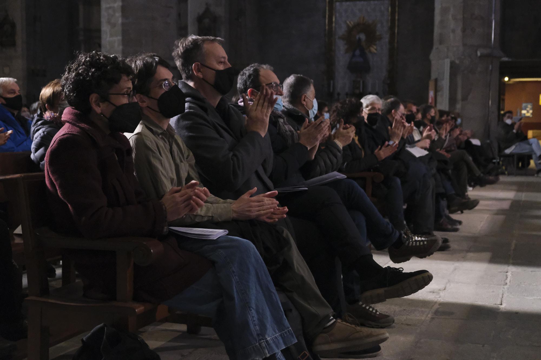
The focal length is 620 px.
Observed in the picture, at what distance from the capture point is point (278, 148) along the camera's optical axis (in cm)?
368

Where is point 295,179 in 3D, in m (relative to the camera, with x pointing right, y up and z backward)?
(0.15, 0.00, -3.61)

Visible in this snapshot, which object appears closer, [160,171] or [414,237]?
[160,171]

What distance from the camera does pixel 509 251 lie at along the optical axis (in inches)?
213

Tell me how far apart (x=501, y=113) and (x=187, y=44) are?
14934mm

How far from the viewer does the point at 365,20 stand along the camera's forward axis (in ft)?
59.2

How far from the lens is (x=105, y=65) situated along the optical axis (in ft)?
7.64

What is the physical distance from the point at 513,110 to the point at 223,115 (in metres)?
17.6

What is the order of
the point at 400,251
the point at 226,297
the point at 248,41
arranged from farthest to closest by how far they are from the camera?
the point at 248,41 → the point at 400,251 → the point at 226,297

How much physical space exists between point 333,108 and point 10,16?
13288 mm

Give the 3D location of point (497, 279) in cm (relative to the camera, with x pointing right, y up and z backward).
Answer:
(162, -71, -442)

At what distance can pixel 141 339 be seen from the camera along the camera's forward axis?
2191mm

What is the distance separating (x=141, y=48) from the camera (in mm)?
8922

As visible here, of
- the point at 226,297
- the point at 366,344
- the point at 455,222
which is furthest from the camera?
the point at 455,222

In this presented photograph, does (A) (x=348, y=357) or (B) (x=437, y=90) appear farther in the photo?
(B) (x=437, y=90)

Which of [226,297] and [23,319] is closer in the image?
[226,297]

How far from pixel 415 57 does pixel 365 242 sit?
15.1 metres

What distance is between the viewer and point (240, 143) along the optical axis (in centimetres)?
296

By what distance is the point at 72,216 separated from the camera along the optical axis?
2205 millimetres

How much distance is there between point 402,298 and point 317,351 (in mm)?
1553

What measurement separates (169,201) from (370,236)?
5.74 feet

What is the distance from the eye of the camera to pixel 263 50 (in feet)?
62.5

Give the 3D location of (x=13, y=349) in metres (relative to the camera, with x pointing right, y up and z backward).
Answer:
(-1.14, -0.76, -2.77)
